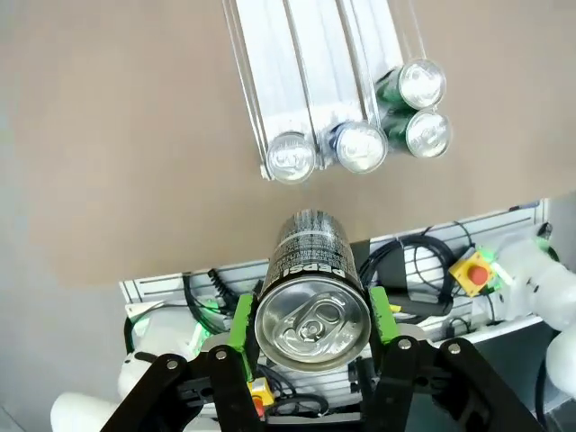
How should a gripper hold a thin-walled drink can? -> Gently, without squeezing too hard.
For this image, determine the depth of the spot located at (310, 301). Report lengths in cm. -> 13.2 cm
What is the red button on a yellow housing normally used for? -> It is normally used to stop a machine quickly in an emergency.
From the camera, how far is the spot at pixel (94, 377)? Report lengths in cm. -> 138.9 cm
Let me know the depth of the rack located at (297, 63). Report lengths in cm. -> 41.1 cm
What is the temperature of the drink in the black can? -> Can't tell from the photo.
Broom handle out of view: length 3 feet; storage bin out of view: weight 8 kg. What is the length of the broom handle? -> The broom handle is 3 feet long.
